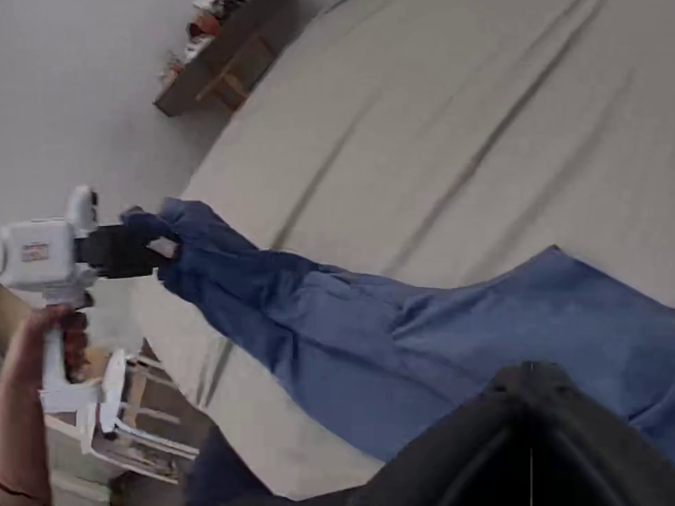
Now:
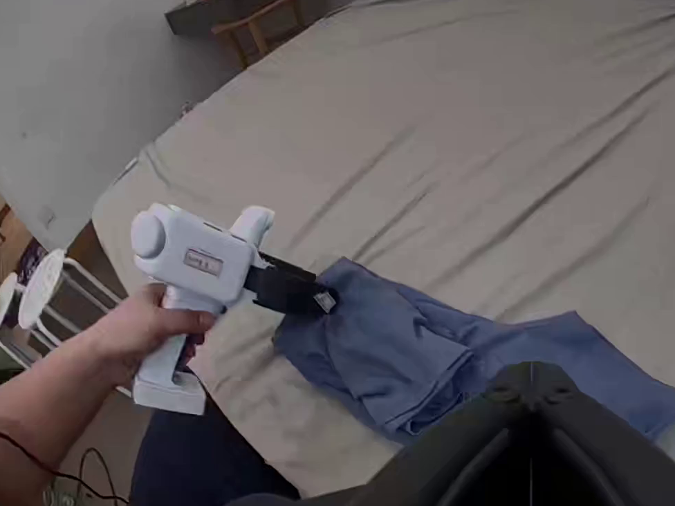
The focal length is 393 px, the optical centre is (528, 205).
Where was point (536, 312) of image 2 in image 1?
[512, 261]
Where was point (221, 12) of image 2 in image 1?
[198, 78]
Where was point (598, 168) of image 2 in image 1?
[564, 66]
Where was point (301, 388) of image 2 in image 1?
[296, 410]
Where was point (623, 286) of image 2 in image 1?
[617, 193]
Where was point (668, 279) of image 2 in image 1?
out of view
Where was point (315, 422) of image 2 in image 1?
[311, 444]
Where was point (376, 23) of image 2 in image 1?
[335, 24]
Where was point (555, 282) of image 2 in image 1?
[530, 214]
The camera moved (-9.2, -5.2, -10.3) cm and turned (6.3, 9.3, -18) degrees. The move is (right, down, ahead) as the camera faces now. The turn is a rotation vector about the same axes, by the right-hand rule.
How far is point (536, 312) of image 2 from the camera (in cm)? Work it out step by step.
Same point in image 1: (512, 261)
Lens distortion: small
Without the rotation = (512, 261) rotated by (-6.3, -9.3, 18) degrees = (423, 289)
Disparity in x = 423 - 536 = -113 px
Pixels from centre = 423 - 528 = -105 px
Depth = (focal length × move right - pixels from centre × move ahead) / disparity = (393 × (-9.2) - (-105) × (-10.3)) / (-113) = (-3615.6 - 1081.5) / (-113) = -4697.1 / (-113) = 41.6 cm
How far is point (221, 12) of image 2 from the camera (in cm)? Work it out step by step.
Same point in image 1: (198, 78)
Lens distortion: too large to triangulate
Depth by eye ≈ 117.8 cm
